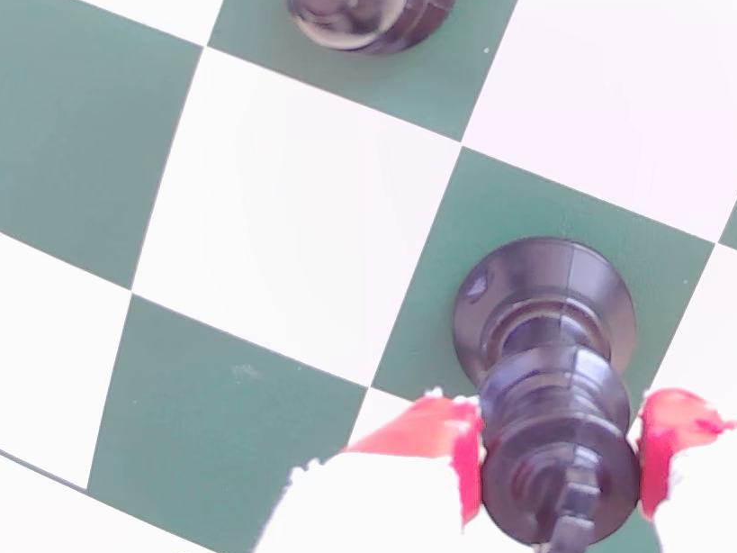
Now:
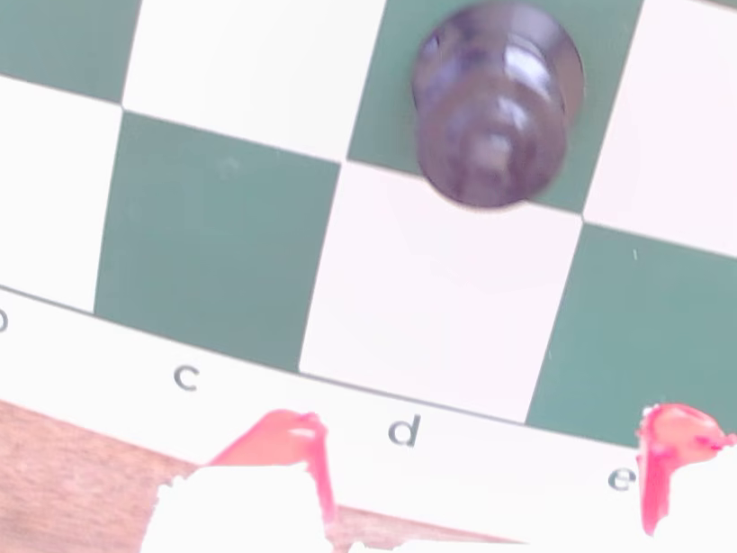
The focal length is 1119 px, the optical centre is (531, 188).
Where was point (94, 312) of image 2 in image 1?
[87, 489]
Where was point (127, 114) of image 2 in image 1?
[136, 300]
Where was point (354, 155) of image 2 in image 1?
[380, 383]
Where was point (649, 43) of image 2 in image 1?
[708, 300]
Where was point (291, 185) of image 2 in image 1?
[310, 402]
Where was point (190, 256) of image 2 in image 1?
[192, 450]
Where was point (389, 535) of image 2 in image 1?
out of view
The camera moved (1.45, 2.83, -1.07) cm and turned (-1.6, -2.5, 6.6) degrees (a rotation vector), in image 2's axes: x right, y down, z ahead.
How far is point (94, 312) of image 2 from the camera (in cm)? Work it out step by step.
Same point in image 1: (87, 489)
Lens distortion: too large to triangulate
Estimated depth ≈ 16.7 cm
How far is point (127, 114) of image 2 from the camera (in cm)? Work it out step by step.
Same point in image 1: (136, 300)
Lens distortion: too large to triangulate
Estimated depth ≈ 15.9 cm
